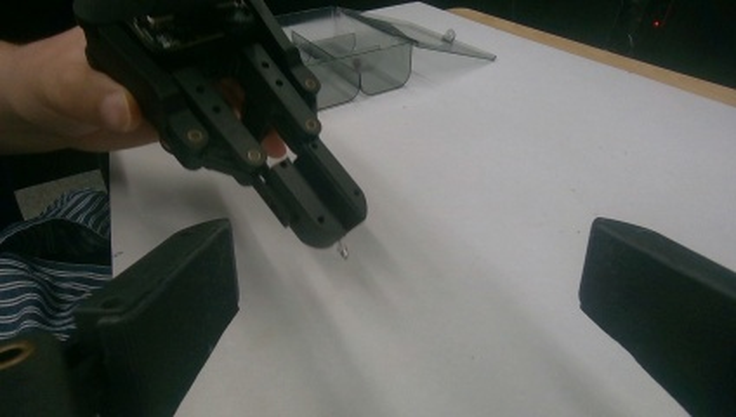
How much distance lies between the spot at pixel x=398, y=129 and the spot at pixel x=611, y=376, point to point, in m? approx. 0.231 metres
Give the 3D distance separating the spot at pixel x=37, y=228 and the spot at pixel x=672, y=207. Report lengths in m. approx. 0.465 metres
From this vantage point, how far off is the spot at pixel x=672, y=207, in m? approx. 0.240 metres
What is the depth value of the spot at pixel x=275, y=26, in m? approx. 0.175 metres
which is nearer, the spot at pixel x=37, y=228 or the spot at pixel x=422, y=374 the spot at pixel x=422, y=374
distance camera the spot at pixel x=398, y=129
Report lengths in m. approx. 0.326 metres
